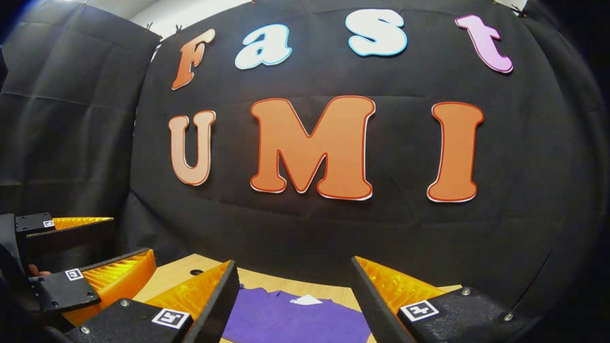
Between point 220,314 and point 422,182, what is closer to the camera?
point 220,314

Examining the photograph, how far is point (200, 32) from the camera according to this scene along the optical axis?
73.4cm

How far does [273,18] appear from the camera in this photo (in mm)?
621

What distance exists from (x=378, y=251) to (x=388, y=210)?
0.16 m

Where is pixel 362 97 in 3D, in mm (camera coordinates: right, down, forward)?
(154, -214, 527)

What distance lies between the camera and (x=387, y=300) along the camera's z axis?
8.6 cm

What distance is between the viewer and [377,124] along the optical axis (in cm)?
52.7

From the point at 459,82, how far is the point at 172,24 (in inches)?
54.75

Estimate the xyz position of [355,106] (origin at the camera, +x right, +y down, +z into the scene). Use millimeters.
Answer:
(133, -191, 537)

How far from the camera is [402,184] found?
20.93 inches

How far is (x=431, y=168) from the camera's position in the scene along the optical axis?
0.50 metres

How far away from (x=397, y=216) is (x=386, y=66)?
461mm

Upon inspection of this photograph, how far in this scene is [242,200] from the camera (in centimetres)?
68.4

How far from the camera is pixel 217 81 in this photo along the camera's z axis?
689mm

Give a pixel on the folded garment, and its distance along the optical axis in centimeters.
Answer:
(297,329), 41.7 centimeters

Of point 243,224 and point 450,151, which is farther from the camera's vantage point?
point 243,224

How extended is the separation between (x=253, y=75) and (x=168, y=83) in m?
0.47

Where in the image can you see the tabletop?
(196, 272)

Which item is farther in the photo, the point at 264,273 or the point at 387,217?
the point at 264,273
